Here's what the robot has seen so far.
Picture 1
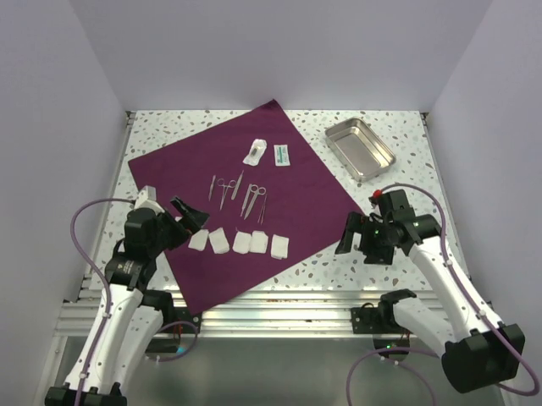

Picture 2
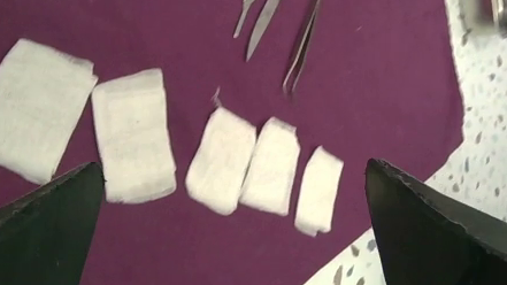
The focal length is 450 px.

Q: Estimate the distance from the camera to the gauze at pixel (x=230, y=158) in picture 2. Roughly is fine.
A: about 328 mm
